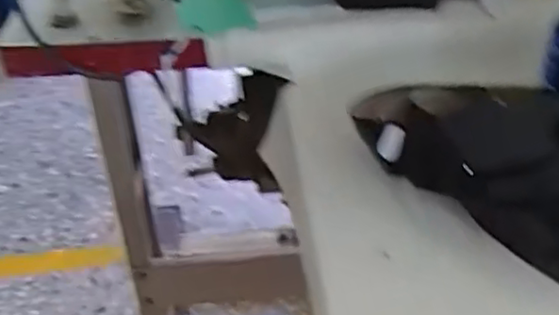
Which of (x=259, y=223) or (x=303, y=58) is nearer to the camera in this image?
(x=303, y=58)

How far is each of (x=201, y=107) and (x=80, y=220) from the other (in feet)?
2.637

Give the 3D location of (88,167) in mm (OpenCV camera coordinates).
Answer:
(-481, 25, 1743)

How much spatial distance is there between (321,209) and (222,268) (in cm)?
55.2

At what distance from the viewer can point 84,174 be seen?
1.726 meters

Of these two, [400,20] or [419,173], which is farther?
[400,20]

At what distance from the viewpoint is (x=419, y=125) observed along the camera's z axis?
549 millimetres

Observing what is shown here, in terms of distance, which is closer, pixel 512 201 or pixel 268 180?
pixel 512 201

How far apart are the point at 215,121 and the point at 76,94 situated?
47.43 inches

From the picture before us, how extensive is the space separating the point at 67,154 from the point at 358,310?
1395 millimetres

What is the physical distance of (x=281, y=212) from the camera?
160.0 cm

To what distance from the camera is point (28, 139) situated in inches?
74.85

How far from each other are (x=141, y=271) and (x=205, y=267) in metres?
0.106

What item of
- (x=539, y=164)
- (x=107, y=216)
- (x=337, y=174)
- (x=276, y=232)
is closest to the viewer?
(x=539, y=164)

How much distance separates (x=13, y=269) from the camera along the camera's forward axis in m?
1.510

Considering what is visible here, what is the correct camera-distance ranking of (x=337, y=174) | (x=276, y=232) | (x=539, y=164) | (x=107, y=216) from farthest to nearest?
1. (x=107, y=216)
2. (x=276, y=232)
3. (x=337, y=174)
4. (x=539, y=164)

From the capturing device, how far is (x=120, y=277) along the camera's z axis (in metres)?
1.473

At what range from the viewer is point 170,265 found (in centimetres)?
115.6

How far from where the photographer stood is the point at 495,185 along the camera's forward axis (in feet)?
1.660

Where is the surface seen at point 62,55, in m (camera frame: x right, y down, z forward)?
(-0.217, -0.103, 0.694)

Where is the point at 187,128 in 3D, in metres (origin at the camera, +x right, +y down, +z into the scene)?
(-0.111, -0.035, 0.821)

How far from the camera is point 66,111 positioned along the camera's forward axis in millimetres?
1969

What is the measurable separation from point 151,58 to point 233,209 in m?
0.936
